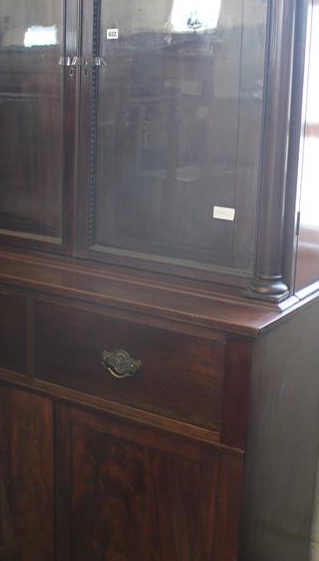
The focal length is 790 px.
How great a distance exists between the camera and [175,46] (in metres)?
1.70

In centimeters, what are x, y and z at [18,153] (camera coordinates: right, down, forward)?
(-36, -33, 199)

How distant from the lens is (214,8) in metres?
1.62

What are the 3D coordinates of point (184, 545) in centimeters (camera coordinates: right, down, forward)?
(5, 58, 176)

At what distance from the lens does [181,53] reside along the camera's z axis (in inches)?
66.6

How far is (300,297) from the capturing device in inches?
67.3

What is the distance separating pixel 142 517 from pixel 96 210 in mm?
718

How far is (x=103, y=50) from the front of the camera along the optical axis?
179 cm

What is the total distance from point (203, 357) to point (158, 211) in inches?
14.7

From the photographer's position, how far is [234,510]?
65.4 inches

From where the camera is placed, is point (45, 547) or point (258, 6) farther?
point (45, 547)

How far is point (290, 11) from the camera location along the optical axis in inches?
59.7

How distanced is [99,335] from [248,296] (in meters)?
0.35

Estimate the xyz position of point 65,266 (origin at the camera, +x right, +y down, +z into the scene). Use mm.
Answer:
(-228, -33, 1897)

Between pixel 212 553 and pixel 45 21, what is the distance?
1.28m

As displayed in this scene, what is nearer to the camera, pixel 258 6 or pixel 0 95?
pixel 258 6

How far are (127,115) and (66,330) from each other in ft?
1.68

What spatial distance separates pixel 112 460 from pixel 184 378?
12.4 inches

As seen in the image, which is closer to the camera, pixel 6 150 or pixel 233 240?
pixel 233 240

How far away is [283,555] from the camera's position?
1.96m

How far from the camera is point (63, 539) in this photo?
197cm
